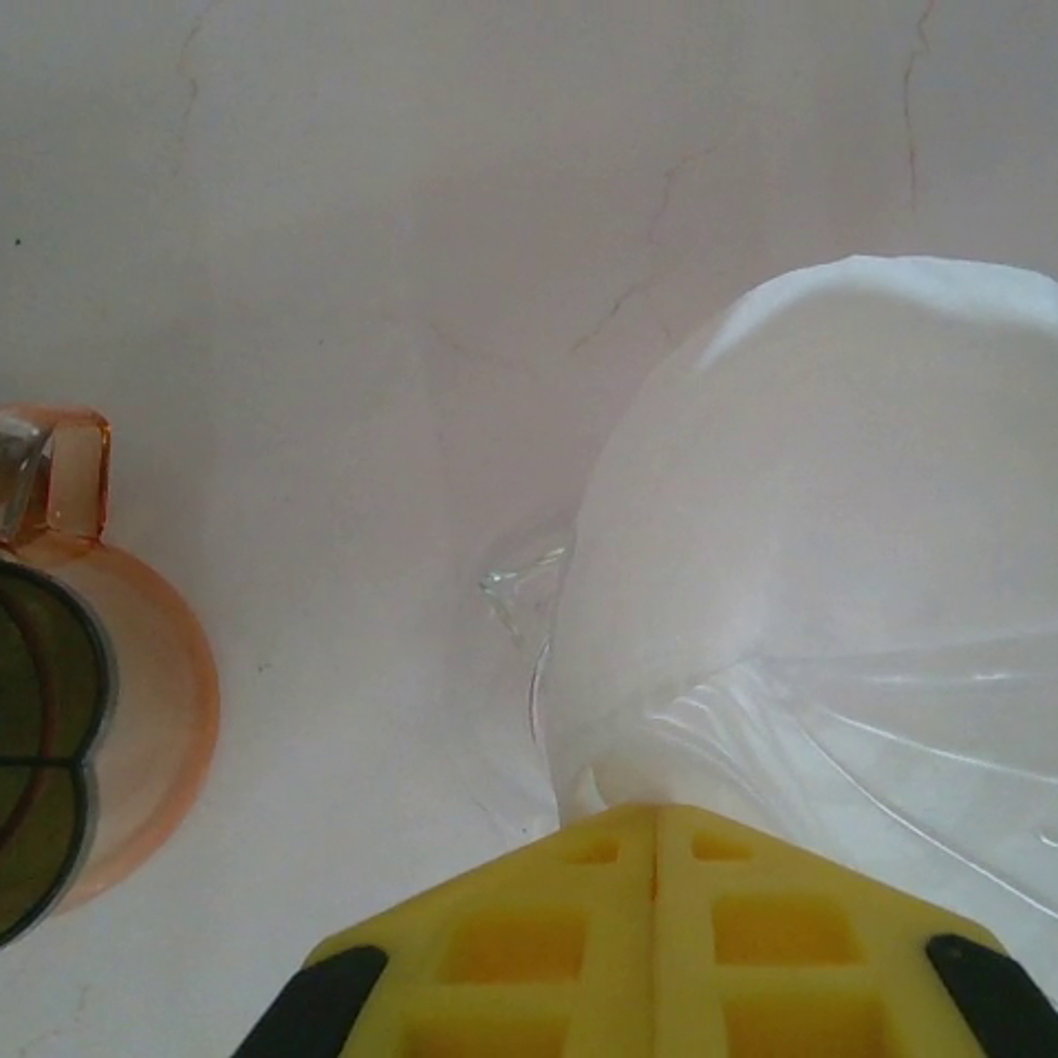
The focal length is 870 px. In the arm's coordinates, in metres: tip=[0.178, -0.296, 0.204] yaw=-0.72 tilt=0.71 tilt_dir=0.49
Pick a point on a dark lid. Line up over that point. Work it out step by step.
Dark lid: pixel (25, 730)
Where the gripper would land: (483, 761)
Error right in the picture: about -0.096 m
Error up in the picture: about 0.012 m
Picture right, in the arm's axes = (cos(yaw), sin(yaw)) = (cos(-0.72), sin(-0.72)) = (0.752, -0.659)
Picture up, in the arm's axes = (-sin(yaw), cos(yaw)) = (0.659, 0.752)
Move = error right * picture right + error up * picture up = -0.096 * (0.752, -0.659) + 0.012 * (0.659, 0.752) = (-0.064, 0.072) m
Target = tip + move = (0.178, -0.296) + (-0.064, 0.072) = (0.114, -0.224) m
Distance to move = sqrt((-0.064)^2 + 0.072^2) = 0.096 m
Already lined up (within 0.02 m)? 0.096 >= 0.02, so no
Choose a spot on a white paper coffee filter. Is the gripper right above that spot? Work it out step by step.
White paper coffee filter: pixel (884, 463)
Where the gripper would land: (483, 761)
Error right in the picture: about 0.041 m
Error up in the picture: about 0.050 m
Picture right, in the arm's axes = (cos(yaw), sin(yaw)) = (cos(-0.72), sin(-0.72)) = (0.752, -0.659)
Picture up, in the arm's axes = (-sin(yaw), cos(yaw)) = (0.659, 0.752)
Move = error right * picture right + error up * picture up = 0.041 * (0.752, -0.659) + 0.050 * (0.659, 0.752) = (0.064, 0.011) m
Target = tip + move = (0.178, -0.296) + (0.064, 0.011) = (0.242, -0.285) m
Distance to move = sqrt(0.064^2 + 0.011^2) = 0.065 m
Lined up (within 0.02 m)? 0.065 >= 0.02, so no
